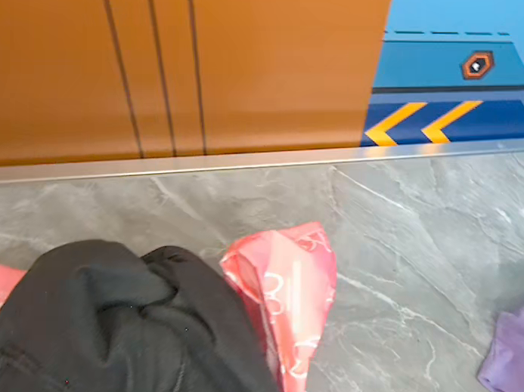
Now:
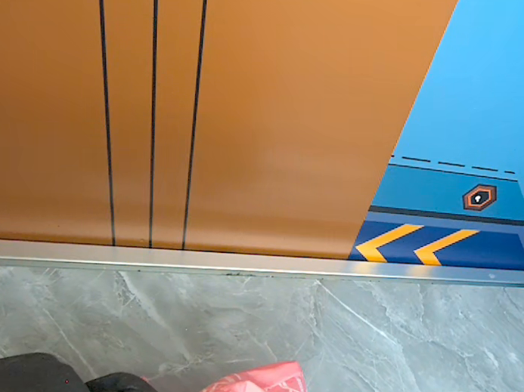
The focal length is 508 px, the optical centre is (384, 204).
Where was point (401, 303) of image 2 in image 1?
[414, 177]
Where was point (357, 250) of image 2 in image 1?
[366, 136]
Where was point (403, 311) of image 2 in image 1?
[416, 184]
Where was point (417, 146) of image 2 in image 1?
[407, 19]
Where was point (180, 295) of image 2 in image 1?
[209, 192]
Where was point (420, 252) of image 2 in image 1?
[428, 131]
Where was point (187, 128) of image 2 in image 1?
[186, 29]
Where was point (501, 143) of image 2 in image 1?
[490, 3]
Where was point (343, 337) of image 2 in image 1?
[362, 212]
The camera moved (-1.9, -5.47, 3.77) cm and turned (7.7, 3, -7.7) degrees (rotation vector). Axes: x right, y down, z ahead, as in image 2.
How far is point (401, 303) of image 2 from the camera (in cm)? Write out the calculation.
Same point in image 1: (414, 177)
Lens distortion: small, but non-square pixels can throw off triangulation
Estimated depth ≈ 63.2 cm
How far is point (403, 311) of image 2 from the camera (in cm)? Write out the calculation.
Same point in image 1: (416, 184)
Lens distortion: small, but non-square pixels can throw off triangulation
Estimated depth ≈ 62.3 cm
